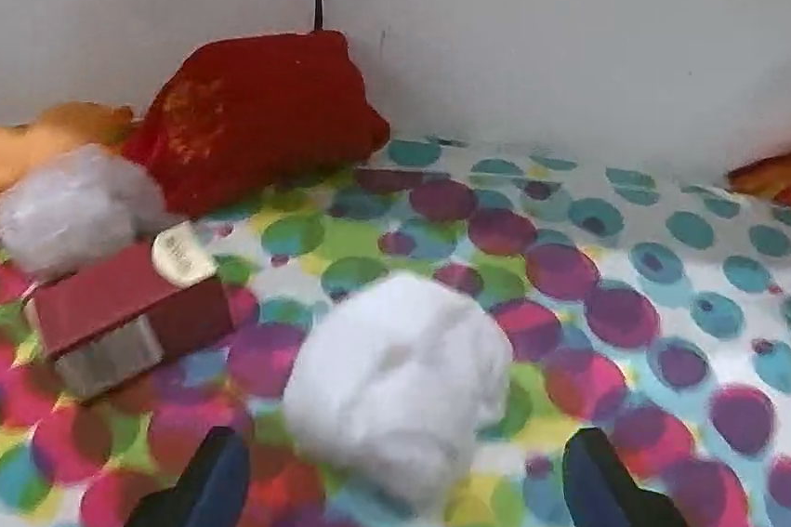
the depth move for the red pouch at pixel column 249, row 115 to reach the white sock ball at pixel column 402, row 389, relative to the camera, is closer
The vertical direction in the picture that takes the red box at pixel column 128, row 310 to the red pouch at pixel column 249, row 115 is up.
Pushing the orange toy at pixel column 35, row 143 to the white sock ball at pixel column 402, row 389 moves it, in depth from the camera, closer
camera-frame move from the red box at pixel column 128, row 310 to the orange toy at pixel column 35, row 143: 72mm left, 66mm up and 40mm forward
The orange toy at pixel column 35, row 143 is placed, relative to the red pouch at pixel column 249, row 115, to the left in this shot.
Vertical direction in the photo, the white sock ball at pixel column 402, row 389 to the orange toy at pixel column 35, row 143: up.
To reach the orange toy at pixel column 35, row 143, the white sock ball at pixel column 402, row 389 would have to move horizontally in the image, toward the left.
